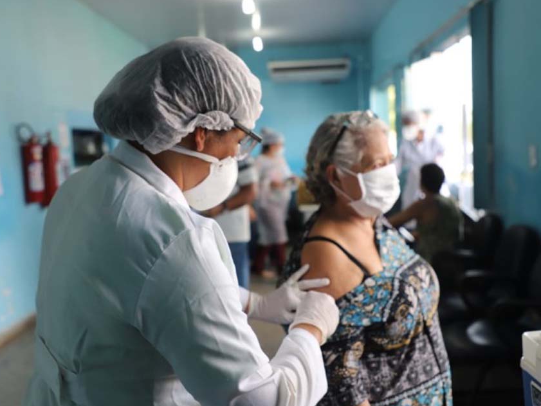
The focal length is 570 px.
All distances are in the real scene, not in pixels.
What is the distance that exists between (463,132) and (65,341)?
150 inches

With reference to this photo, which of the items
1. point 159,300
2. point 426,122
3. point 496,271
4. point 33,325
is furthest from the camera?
point 426,122

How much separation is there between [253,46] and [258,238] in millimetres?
4105

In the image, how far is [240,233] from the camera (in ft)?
12.2

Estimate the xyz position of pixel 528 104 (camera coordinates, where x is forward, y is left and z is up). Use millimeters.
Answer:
(2892, -1326, 506)

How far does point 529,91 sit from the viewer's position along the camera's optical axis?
2.87 m

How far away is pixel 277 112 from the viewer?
9.02 m

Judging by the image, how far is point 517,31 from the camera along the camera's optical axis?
2968mm

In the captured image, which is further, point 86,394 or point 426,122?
point 426,122

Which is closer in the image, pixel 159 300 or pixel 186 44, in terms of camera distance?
pixel 159 300

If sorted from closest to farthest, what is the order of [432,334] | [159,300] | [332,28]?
[159,300], [432,334], [332,28]

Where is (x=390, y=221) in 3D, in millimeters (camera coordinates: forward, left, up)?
(3287, -697, -105)

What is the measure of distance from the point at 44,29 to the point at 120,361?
4.73 m

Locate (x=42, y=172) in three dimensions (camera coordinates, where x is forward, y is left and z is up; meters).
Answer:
(4.59, 1.84, 0.25)

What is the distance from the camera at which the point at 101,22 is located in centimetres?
645

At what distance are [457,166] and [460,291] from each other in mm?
2111

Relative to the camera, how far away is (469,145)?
4090 millimetres

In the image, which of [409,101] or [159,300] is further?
[409,101]

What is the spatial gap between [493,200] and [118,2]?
426 centimetres

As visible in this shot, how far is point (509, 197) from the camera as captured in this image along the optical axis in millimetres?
3206

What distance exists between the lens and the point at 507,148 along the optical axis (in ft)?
10.5

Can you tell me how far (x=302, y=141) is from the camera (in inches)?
356

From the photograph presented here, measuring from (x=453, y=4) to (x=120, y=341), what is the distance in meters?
3.92
